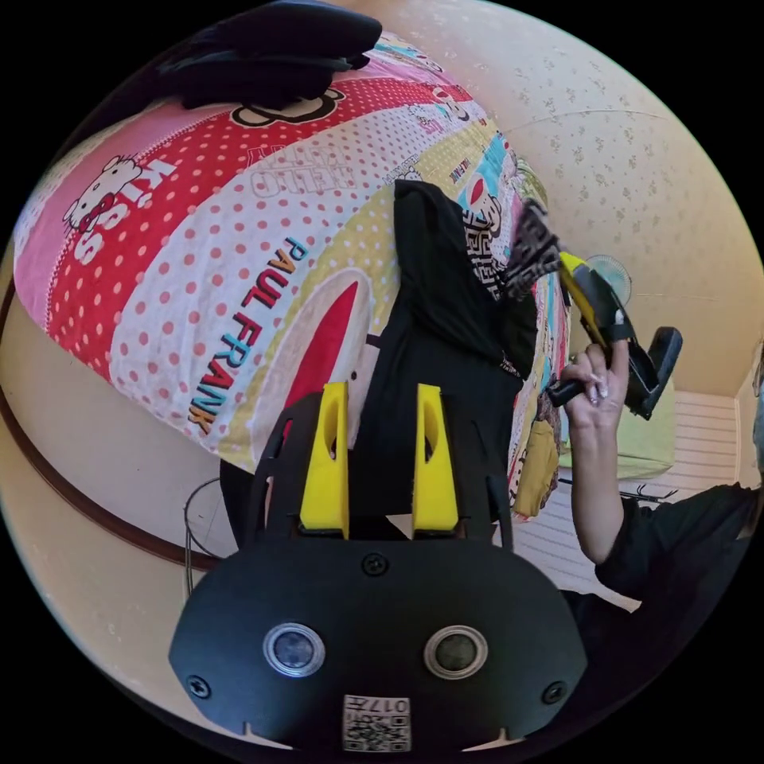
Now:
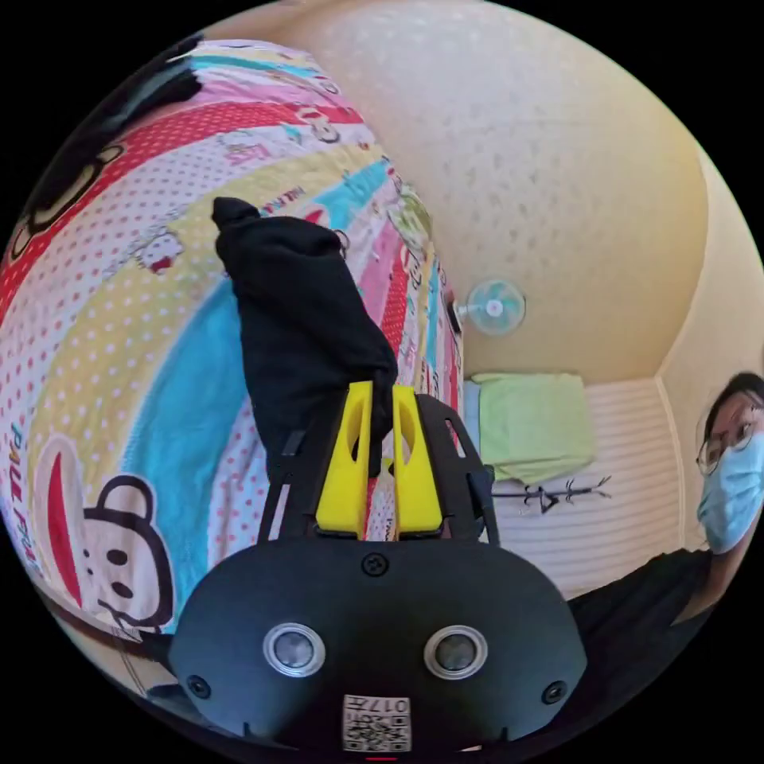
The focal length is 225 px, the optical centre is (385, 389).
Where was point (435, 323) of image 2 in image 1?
[552, 292]
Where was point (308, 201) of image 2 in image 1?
[473, 171]
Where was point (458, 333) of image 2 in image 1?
[567, 306]
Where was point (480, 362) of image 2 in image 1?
[585, 340]
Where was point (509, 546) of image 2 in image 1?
[574, 535]
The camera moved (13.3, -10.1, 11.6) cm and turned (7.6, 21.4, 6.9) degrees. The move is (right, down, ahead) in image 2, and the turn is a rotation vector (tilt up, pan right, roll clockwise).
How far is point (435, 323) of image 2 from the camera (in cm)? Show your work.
In image 1: (552, 292)
Lens distortion: too large to triangulate
Depth ≈ 88.6 cm
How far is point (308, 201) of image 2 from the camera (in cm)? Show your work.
In image 1: (473, 171)
Lens distortion: too large to triangulate
Depth ≈ 30.3 cm
